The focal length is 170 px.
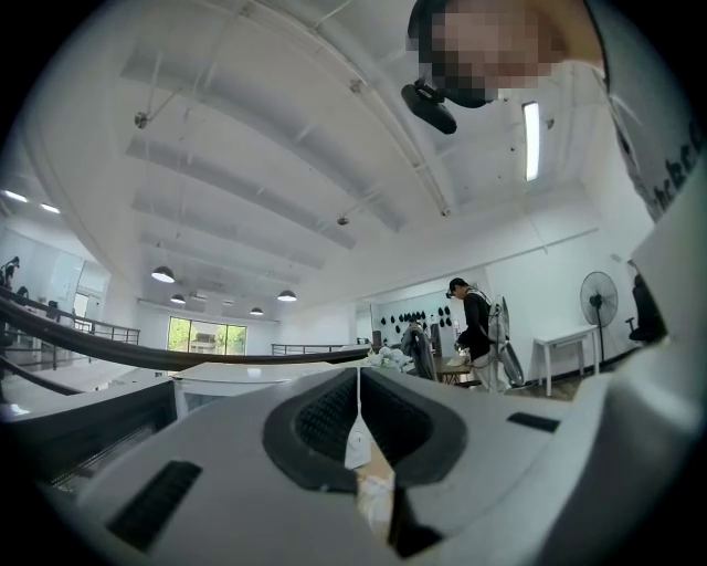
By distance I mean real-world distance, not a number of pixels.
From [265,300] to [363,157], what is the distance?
237.46 inches

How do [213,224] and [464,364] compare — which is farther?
[213,224]

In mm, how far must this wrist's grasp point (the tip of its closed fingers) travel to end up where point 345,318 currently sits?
4621

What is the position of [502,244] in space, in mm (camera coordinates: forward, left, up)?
(2292, -2533, 668)

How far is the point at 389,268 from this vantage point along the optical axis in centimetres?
369.3

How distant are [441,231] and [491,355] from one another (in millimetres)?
2635

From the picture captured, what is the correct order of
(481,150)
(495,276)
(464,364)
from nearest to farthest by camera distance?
(464,364), (481,150), (495,276)

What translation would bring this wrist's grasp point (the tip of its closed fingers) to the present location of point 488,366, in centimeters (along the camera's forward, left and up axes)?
(96.7, -109.7, -63.9)

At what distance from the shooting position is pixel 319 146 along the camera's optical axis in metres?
1.987

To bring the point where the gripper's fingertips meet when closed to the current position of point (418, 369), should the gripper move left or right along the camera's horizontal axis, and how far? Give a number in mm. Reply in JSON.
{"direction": "right", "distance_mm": 387}

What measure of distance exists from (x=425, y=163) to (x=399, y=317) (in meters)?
4.312

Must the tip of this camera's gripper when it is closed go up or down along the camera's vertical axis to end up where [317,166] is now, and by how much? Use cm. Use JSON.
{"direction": "up", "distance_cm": 181.9}

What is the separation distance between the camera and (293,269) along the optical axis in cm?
525.4

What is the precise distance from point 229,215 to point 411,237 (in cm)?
403.2

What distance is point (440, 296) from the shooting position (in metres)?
4.556

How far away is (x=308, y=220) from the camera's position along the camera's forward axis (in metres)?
3.510

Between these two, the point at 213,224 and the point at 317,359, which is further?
the point at 213,224

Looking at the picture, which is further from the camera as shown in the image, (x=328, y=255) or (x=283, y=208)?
(x=328, y=255)

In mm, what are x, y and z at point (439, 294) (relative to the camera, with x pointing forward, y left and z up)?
(4585, -2453, -332)

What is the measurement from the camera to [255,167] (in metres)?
2.171

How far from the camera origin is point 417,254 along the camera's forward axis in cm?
332.5

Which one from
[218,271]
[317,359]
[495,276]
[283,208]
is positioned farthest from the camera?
[218,271]

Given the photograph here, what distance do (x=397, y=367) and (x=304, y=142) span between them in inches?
111.34

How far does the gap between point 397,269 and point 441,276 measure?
37.68 inches

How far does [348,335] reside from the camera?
4.434m

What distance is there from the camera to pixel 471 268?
262.8 centimetres

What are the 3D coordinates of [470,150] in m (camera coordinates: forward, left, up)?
(1.778, -1.694, 1.968)
